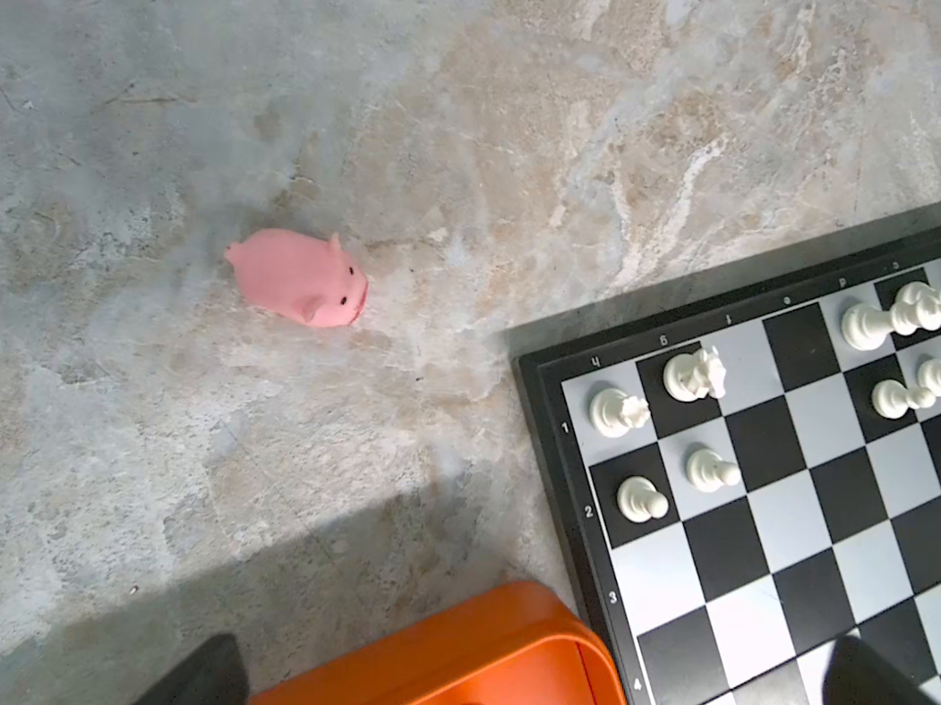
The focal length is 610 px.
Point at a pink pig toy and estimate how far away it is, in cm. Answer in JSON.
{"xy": [297, 274], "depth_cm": 21.7}
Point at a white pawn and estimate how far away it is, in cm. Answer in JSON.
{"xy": [644, 505], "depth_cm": 23.1}
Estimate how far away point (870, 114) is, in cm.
32.1
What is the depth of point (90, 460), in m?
0.216
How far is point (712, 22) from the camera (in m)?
0.306
